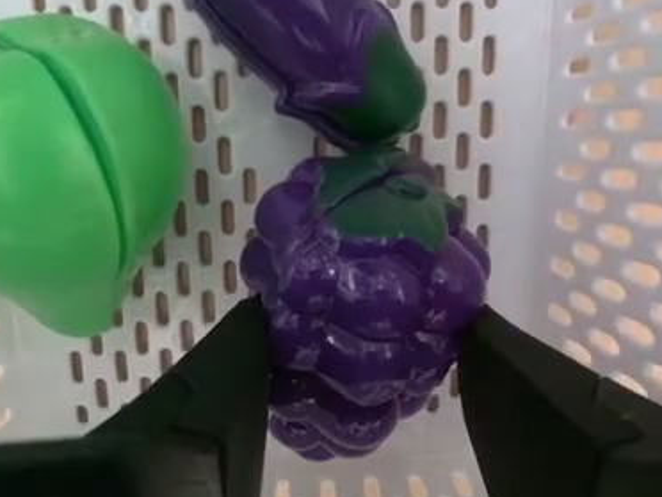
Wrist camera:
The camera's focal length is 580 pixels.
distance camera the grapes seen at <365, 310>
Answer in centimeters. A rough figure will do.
8 cm
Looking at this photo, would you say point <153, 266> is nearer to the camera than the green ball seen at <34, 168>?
no
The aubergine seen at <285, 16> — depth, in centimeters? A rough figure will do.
9 cm
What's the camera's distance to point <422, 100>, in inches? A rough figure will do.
4 in
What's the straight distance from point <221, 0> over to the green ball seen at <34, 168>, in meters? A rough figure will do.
0.04 m
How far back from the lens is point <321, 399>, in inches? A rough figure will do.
4 in
